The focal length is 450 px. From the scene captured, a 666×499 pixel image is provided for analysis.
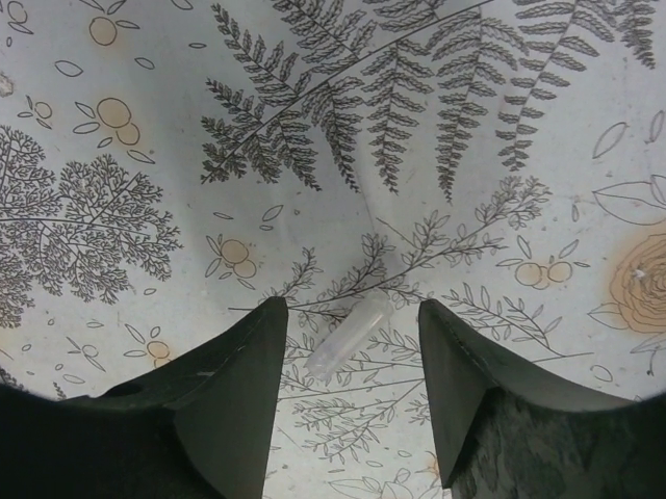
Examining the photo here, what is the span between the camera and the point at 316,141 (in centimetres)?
14.5

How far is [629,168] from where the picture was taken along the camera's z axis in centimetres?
13.5

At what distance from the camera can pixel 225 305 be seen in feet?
0.58

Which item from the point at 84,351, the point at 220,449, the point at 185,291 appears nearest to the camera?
the point at 220,449

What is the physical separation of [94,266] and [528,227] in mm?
161

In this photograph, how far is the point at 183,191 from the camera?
0.16 metres

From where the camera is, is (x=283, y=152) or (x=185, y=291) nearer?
(x=283, y=152)

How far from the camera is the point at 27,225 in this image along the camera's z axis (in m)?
0.17

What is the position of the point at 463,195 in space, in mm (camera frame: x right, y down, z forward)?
(43, -18, 146)

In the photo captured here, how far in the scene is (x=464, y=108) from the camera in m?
0.13

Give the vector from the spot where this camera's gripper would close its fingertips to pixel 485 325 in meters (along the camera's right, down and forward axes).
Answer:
(0.050, 0.009, 0.016)

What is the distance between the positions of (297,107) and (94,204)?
0.08 meters

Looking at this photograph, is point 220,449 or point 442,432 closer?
point 220,449

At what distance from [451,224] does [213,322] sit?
100 millimetres

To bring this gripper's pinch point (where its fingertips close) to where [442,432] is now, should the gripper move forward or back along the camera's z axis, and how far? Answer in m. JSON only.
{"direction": "back", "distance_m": 0.040}

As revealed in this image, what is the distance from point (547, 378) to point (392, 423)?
0.12 meters

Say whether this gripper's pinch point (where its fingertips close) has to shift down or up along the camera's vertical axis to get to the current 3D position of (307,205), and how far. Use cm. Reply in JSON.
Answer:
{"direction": "up", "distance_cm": 3.5}

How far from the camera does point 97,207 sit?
0.545 ft

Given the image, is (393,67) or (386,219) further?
(386,219)

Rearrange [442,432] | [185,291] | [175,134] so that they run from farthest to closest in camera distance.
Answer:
[185,291] > [175,134] > [442,432]

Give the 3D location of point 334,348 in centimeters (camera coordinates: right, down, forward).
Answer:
(0.1, 3.9, 17.8)

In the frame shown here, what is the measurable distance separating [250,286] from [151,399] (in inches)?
4.01

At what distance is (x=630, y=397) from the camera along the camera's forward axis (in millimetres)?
170

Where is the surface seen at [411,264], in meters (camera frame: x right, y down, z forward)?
(0.028, 0.005, 0.159)

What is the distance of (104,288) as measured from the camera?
18.1 centimetres

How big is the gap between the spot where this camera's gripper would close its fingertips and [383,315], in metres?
0.02

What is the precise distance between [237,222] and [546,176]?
10.4 cm
